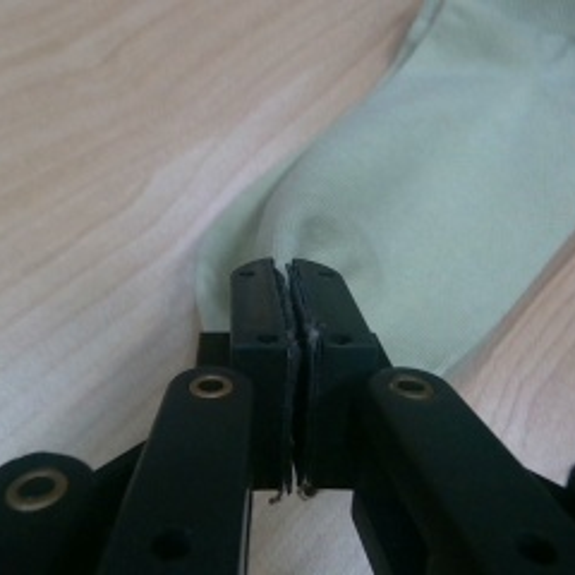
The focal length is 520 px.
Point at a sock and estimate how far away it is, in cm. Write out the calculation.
Position in the image: (465, 168)
Edge pixels: (353, 111), (523, 294)
Size in the image = sqrt((523 - 353)^2 + (294 - 111)^2) = 250 px
Real size: about 7.7 cm
Depth = focal length * real size / size in the image = 520 * 7.7 / 250 = 16.0 cm
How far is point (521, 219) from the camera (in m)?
0.15
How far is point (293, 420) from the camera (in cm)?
8.4
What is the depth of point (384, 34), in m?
0.20
